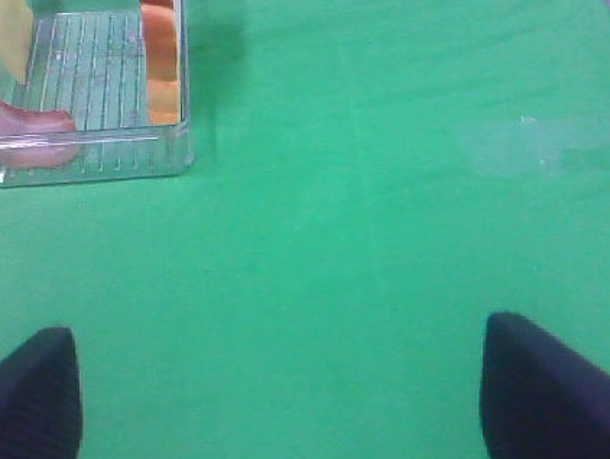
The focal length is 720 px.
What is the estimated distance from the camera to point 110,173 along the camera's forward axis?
455 mm

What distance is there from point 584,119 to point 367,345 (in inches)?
9.24

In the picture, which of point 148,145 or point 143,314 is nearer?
point 143,314

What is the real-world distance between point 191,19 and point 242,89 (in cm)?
8.8

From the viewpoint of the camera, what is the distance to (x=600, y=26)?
0.56 metres

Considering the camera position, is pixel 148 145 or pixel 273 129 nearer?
pixel 148 145

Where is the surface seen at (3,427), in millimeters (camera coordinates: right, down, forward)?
(-37, 24, 89)

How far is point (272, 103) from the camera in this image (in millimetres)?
501

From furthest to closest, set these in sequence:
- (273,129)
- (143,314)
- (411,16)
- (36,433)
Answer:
1. (411,16)
2. (273,129)
3. (143,314)
4. (36,433)

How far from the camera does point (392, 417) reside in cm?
37.2

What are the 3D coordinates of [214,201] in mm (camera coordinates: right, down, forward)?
(-56, -17, 448)

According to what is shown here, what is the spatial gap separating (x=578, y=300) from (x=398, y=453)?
0.14 m

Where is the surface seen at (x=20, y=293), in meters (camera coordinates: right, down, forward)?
(-0.159, 0.036, 0.404)

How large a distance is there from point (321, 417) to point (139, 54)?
0.30 m

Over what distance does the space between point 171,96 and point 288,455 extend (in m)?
0.23

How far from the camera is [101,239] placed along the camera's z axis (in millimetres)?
428

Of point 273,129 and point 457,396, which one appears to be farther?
point 273,129

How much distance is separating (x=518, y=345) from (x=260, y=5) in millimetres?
501

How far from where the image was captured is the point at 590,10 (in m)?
0.57

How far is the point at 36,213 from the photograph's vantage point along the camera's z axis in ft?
1.43

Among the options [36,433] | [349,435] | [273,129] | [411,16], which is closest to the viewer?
[36,433]

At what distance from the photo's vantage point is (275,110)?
1.630 ft

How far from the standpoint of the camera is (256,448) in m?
0.36
